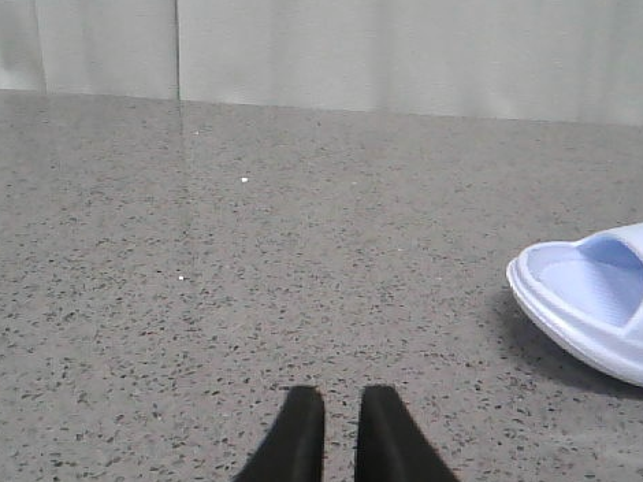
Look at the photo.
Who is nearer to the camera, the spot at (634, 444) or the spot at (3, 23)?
The spot at (634, 444) is nearer.
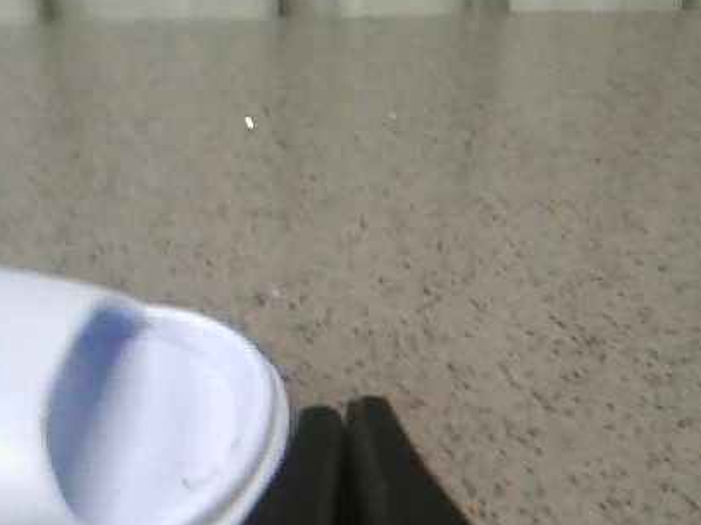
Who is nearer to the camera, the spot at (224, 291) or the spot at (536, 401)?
The spot at (536, 401) is nearer.
